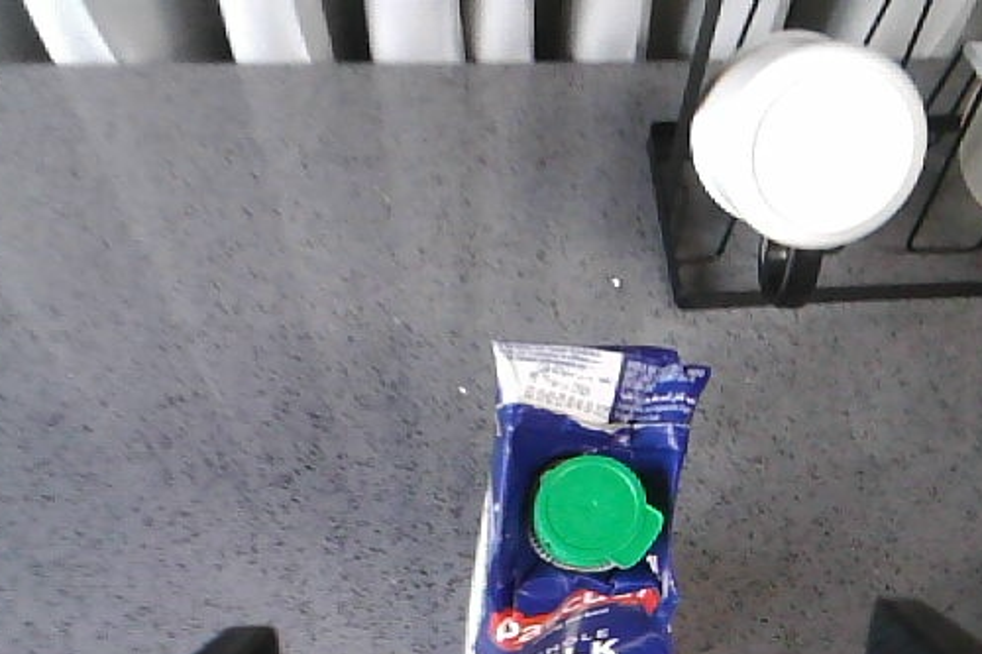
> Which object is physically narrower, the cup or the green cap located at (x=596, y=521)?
green cap
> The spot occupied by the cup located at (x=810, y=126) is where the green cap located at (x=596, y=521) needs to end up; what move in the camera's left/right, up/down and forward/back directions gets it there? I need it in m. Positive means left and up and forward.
[-0.091, 0.155, 0.140]
